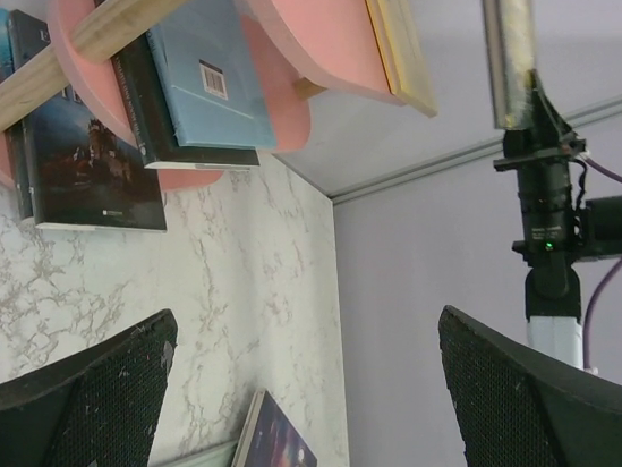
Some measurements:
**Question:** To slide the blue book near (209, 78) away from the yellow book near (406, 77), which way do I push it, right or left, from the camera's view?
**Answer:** left

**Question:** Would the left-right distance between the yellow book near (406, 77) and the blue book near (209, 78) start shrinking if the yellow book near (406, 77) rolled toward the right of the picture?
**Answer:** no

